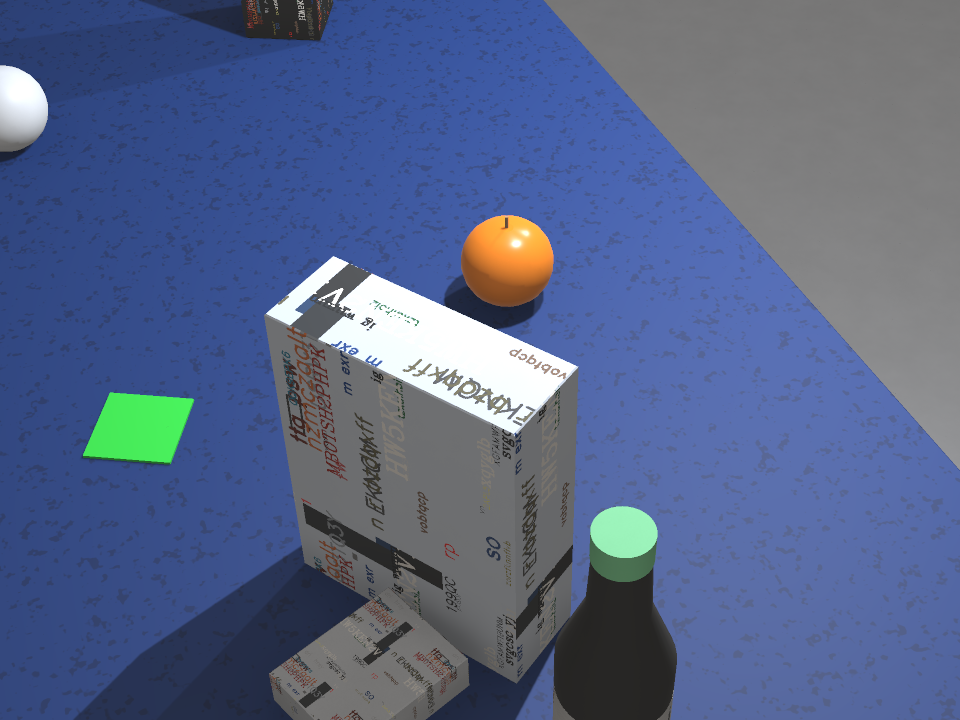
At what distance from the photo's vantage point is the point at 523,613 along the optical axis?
845 millimetres

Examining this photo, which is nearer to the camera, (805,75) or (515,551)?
(515,551)

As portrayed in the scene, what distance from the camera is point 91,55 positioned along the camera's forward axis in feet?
4.575

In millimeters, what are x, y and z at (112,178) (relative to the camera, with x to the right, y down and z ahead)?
(-309, -153, 1254)

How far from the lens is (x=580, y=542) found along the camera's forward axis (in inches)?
37.75

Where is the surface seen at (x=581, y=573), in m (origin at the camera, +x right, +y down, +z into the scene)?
(0.064, 0.135, 0.941)

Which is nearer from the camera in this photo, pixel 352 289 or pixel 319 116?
pixel 352 289

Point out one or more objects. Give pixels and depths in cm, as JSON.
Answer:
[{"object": "bottle", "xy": [616, 630], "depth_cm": 69.1}, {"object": "tile", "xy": [139, 428], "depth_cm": 103.9}]

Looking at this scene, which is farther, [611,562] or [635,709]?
[635,709]

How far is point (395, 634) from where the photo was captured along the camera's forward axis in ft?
2.871

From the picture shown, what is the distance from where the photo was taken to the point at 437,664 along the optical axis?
2.819ft

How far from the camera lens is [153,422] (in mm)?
1043

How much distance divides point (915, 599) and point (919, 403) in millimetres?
1233

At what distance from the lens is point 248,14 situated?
4.567 ft

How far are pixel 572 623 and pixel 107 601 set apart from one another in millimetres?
353

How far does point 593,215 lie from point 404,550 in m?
0.428

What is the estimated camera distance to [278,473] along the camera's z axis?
1.008 meters

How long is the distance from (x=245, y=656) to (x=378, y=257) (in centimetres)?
38.0
